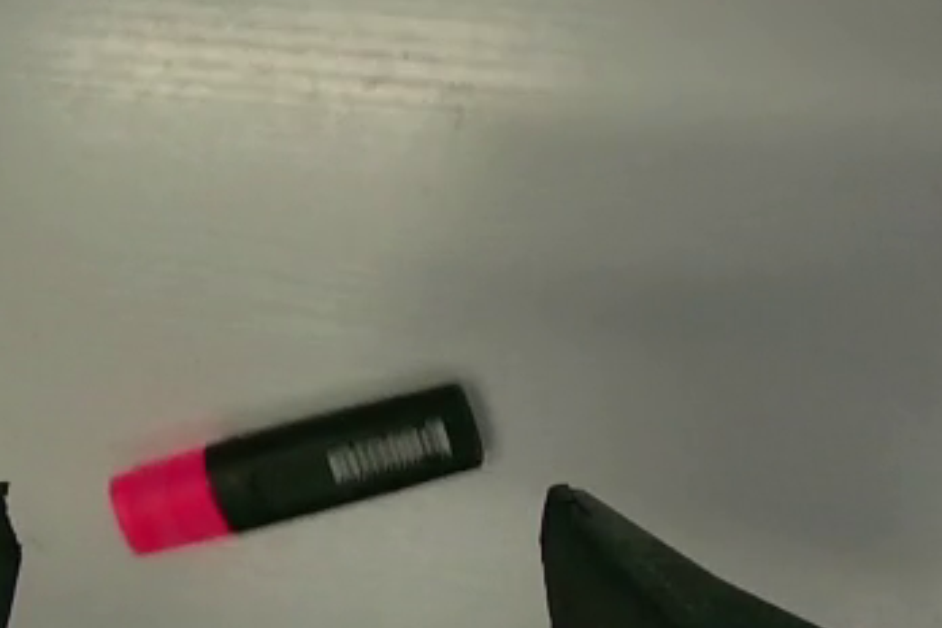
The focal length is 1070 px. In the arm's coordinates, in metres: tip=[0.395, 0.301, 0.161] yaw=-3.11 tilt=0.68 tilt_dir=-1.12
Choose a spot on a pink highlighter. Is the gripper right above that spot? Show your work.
Pink highlighter: pixel (293, 466)
Going straight down, the gripper lands at: (463, 321)
Offset right in the picture: about -0.042 m
Offset up in the picture: about -0.040 m
Picture right, in the arm's axes = (cos(yaw), sin(yaw)) = (cos(-3.11), sin(-3.11)) = (-1.000, -0.032)
Picture up, in the arm's axes = (-sin(yaw), cos(yaw)) = (0.032, -1.000)
Move = offset right * picture right + offset up * picture up = -0.042 * (-1.000, -0.032) + (-0.040) * (0.032, -1.000) = (0.041, 0.041) m
Goal = tip + move = (0.395, 0.301) + (0.041, 0.041) = (0.436, 0.342) m
Length of the move = sqrt(0.041^2 + 0.041^2) = 0.058 m
Lined up (within 0.02 m)? 0.058 >= 0.02, so no
